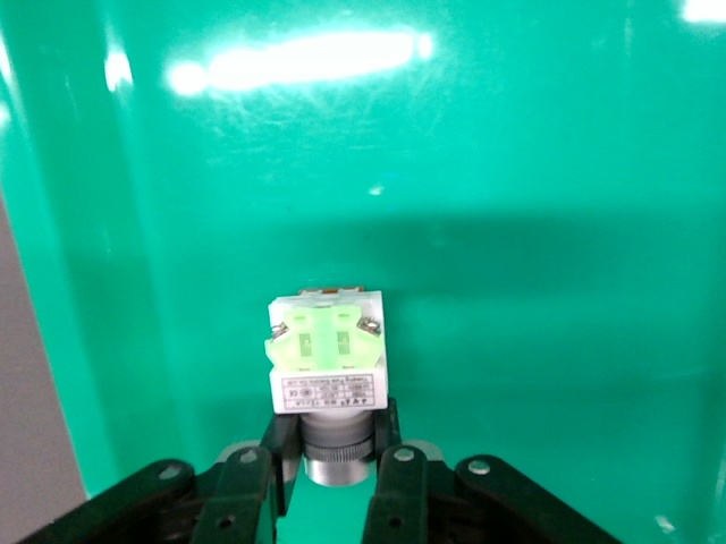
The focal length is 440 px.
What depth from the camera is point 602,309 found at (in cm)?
15.7

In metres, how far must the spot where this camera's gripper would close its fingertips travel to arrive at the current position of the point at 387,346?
0.040

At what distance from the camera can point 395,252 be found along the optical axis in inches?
6.21

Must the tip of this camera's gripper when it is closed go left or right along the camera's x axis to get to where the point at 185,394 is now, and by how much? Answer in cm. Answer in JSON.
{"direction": "left", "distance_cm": 6.4}

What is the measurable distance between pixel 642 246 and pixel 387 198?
8.9 centimetres

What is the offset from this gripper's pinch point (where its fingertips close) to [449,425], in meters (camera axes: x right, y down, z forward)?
(0.043, -0.003, 0.010)

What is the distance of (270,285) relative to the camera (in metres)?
0.165

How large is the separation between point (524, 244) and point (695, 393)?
88mm

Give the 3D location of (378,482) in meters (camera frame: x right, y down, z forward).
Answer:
(0.003, 0.051, 0.108)

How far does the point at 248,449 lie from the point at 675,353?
0.497 feet

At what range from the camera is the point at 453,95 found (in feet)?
0.467

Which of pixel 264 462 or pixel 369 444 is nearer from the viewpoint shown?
pixel 264 462

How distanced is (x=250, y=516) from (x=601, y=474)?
149 millimetres

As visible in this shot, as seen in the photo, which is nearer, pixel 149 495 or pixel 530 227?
pixel 149 495

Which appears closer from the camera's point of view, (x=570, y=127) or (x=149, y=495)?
(x=149, y=495)

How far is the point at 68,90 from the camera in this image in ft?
0.448

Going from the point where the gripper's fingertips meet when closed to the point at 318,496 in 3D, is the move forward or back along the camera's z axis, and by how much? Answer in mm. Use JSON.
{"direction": "forward", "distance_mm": 24}

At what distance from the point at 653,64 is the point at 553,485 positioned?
0.517 ft

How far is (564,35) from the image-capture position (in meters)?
0.135

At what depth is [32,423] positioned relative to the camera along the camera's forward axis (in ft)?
0.628

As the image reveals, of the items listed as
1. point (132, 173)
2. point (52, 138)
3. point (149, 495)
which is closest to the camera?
point (149, 495)

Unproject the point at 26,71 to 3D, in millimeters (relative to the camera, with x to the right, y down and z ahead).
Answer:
(-98, -59, 127)

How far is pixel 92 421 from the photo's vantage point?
0.500ft

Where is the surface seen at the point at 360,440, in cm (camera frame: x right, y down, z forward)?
(-0.2, 5.4, 14.4)

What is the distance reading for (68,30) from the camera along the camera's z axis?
0.136 meters

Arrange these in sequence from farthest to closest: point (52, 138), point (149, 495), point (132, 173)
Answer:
point (132, 173)
point (52, 138)
point (149, 495)

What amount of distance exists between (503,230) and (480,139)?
1.25 inches
